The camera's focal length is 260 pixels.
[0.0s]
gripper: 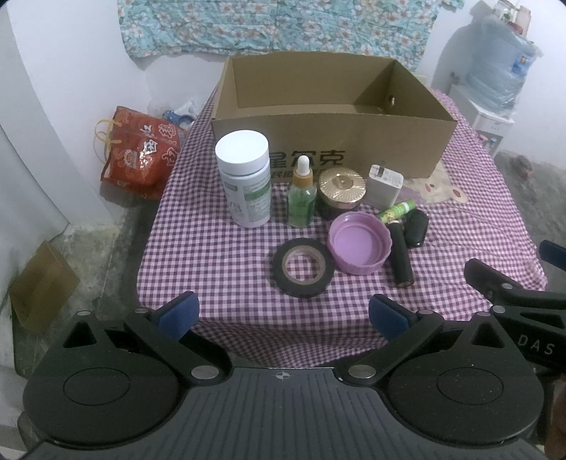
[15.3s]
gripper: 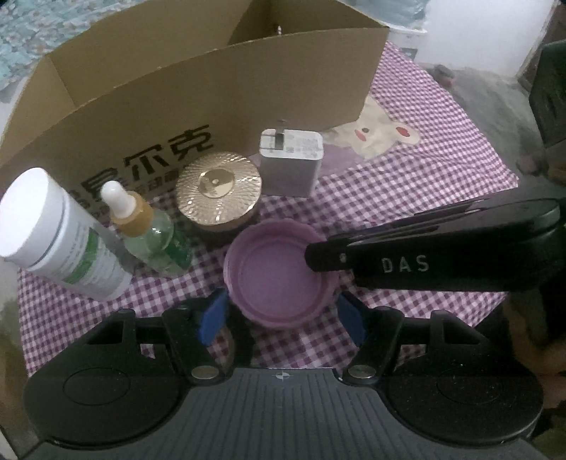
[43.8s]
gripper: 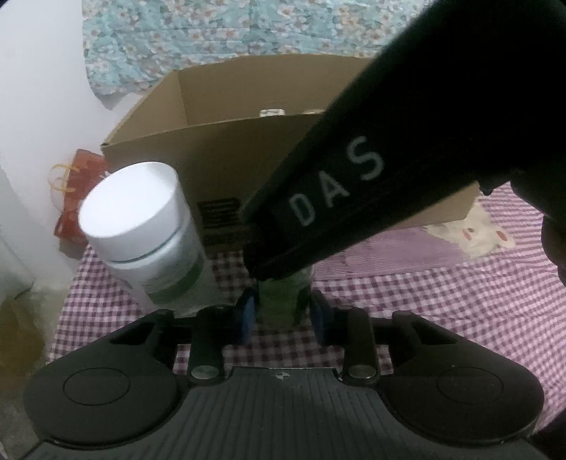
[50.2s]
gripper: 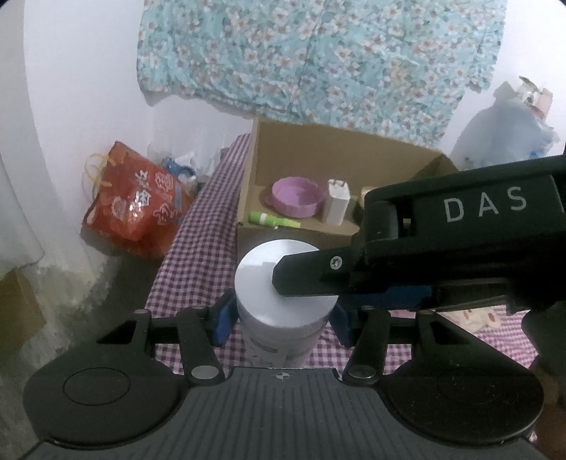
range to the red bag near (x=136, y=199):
629 mm.
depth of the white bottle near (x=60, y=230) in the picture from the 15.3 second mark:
94 mm.
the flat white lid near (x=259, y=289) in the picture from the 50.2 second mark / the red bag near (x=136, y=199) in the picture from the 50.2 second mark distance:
651 mm.
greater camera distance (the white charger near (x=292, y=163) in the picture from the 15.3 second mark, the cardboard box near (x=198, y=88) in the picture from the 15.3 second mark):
The white charger.
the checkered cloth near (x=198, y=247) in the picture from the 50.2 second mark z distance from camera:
303 mm.
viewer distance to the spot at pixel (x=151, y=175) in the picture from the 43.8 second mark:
106 mm.
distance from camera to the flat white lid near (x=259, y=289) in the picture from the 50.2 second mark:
116 mm.
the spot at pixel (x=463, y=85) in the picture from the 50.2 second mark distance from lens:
738 mm.
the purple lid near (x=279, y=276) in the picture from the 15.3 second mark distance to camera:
155 mm.
